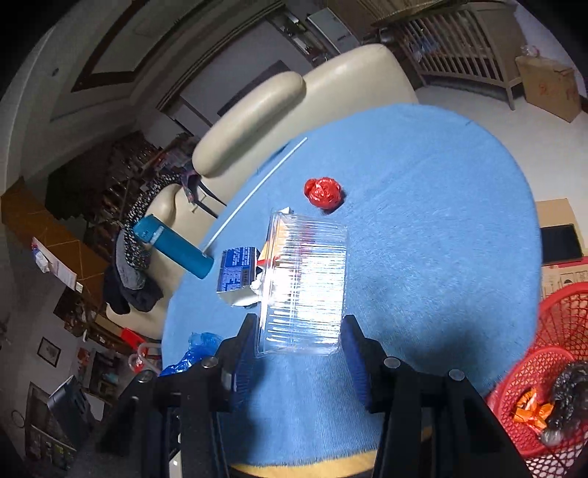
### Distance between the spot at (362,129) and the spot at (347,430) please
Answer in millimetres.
568 mm

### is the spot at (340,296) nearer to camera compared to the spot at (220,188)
yes

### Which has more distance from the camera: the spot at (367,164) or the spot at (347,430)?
the spot at (367,164)

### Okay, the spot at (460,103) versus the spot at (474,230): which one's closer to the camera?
the spot at (474,230)

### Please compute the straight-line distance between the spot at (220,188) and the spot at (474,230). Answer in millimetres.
861 mm

